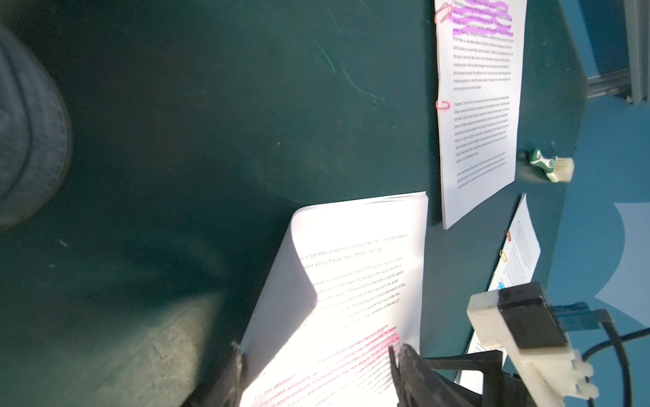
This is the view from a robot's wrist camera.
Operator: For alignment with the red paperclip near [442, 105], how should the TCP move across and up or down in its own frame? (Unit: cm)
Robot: 11.0 right; 8.3 up
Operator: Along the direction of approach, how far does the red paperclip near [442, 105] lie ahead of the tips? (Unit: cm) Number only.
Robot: 16.6
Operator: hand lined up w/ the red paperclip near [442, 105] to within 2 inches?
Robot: No.
